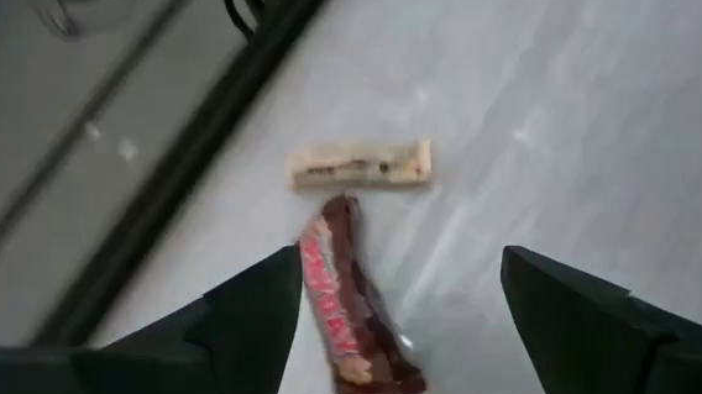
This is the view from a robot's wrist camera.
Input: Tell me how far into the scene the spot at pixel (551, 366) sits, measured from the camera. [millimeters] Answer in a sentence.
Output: The estimated depth of the spot at pixel (551, 366) from the camera is 82 mm.
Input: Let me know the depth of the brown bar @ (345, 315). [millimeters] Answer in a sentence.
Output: The brown bar @ (345, 315) sits 173 mm from the camera.
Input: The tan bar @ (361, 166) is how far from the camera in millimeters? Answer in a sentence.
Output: In camera coordinates, the tan bar @ (361, 166) has a depth of 204 mm.
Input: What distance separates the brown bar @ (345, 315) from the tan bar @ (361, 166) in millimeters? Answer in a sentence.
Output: The Euclidean distance from the brown bar @ (345, 315) to the tan bar @ (361, 166) measures 74 mm.
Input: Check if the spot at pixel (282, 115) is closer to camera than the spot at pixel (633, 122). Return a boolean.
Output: False
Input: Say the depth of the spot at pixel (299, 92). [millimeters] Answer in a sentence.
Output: The scene depth at the spot at pixel (299, 92) is 246 mm.
